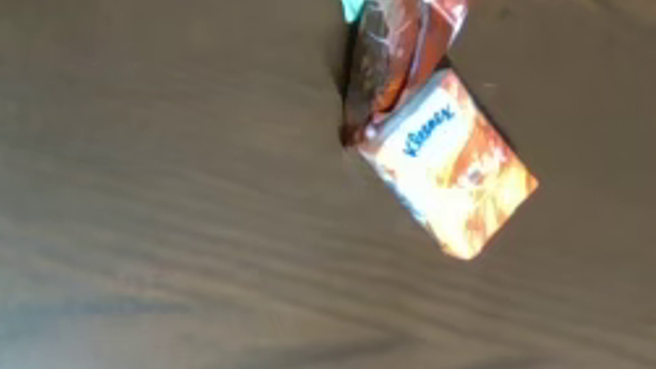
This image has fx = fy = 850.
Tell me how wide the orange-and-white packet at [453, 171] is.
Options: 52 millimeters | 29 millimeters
52 millimeters
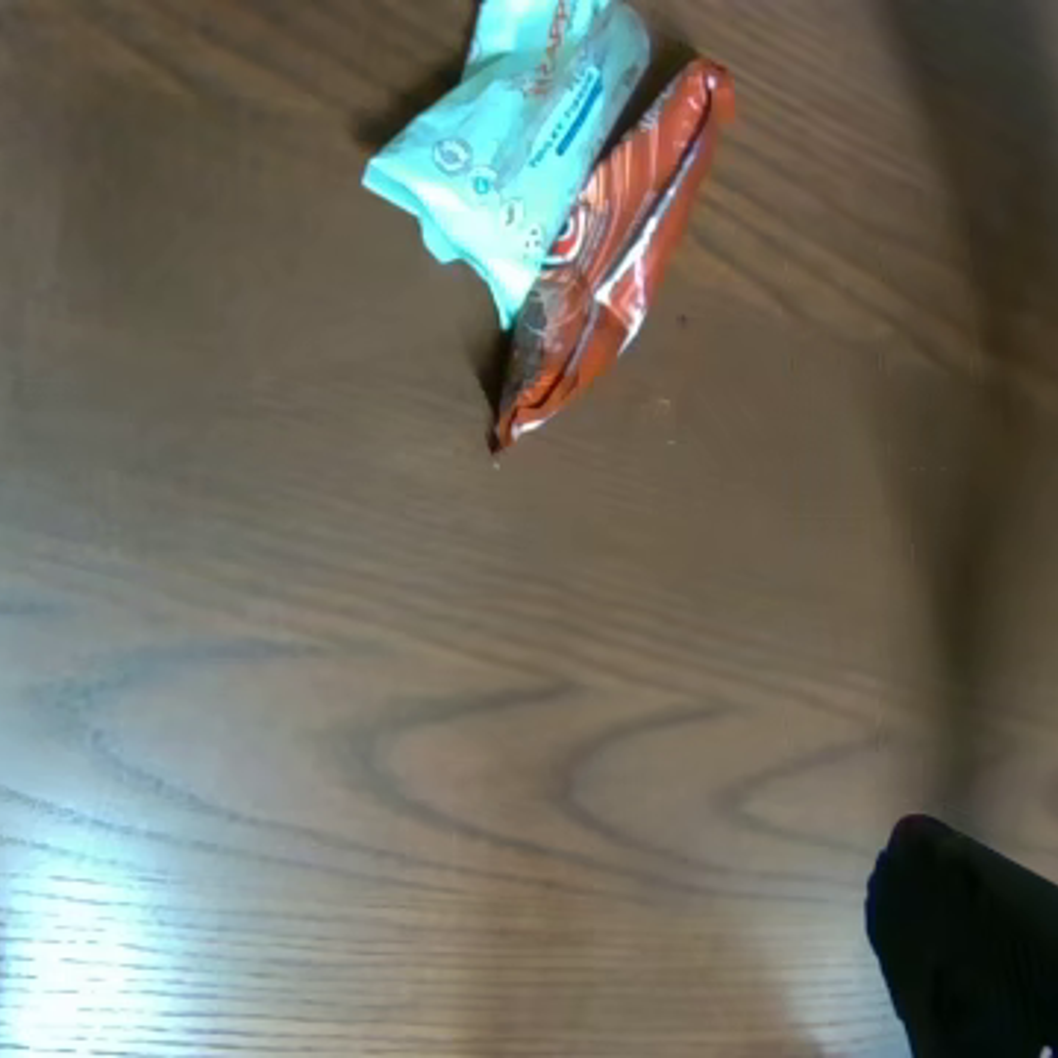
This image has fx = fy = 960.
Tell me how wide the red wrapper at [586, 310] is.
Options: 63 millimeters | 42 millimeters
42 millimeters
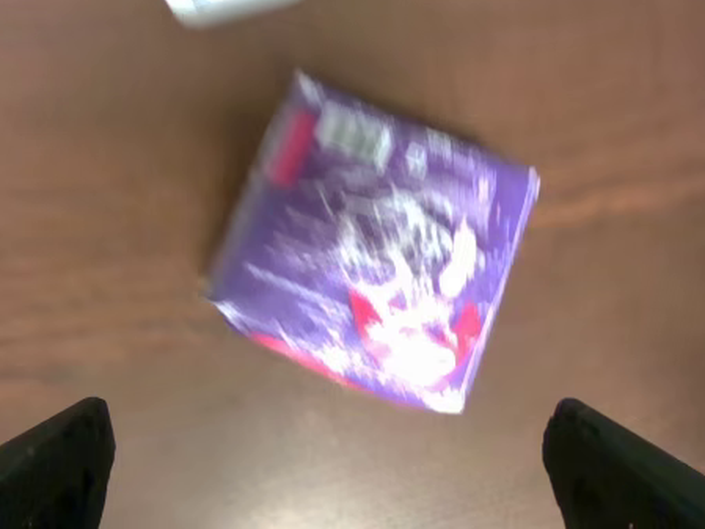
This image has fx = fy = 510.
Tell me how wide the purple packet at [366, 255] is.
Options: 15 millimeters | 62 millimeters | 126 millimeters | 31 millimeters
126 millimeters
